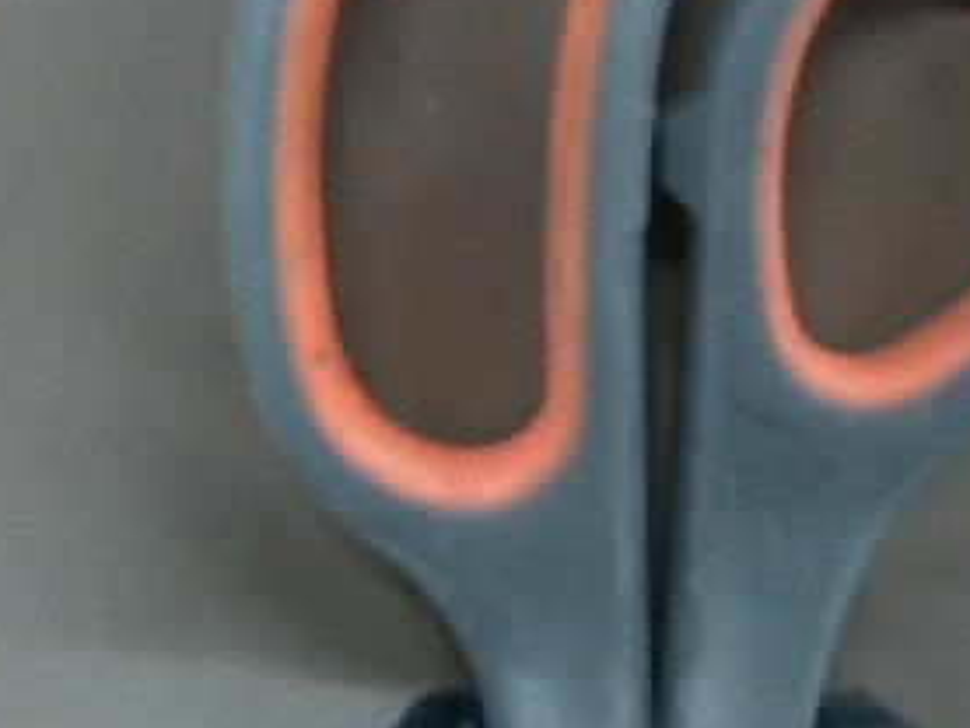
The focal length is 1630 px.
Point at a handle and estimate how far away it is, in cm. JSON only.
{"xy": [516, 526], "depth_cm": 13.2}
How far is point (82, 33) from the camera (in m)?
0.141
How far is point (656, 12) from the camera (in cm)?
13.6
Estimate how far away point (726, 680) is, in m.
0.134
